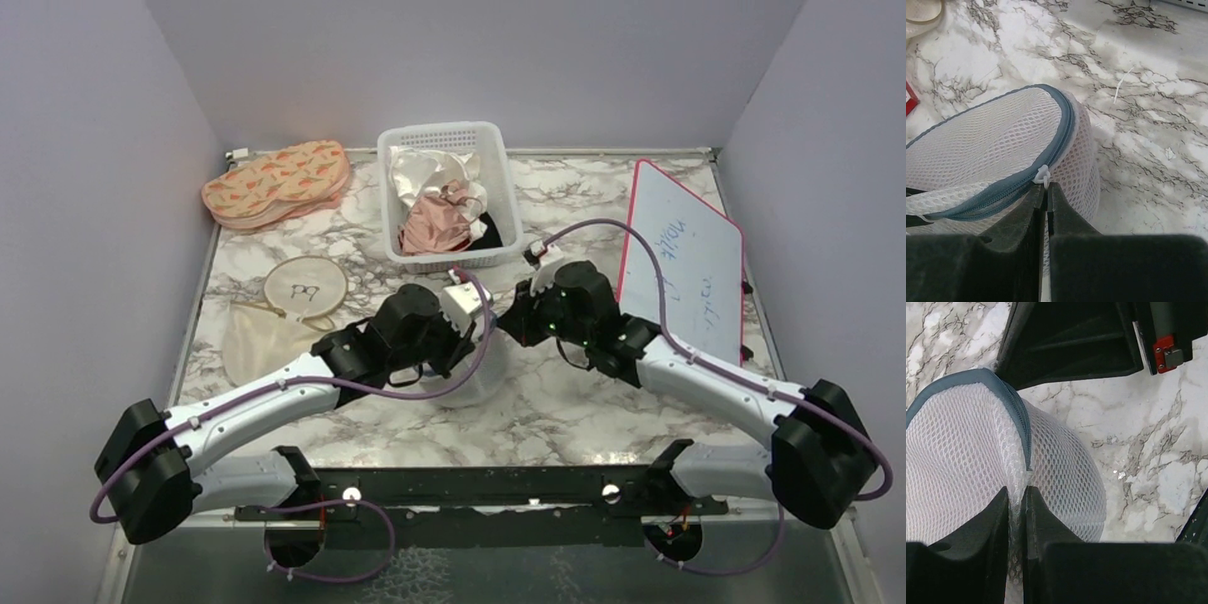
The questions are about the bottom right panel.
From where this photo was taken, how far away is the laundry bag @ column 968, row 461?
About 6.3 inches.
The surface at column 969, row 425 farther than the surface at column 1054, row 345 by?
Roughly 1.1 inches farther from the camera.
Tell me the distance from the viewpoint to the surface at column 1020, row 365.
Its depth is about 5.9 inches.
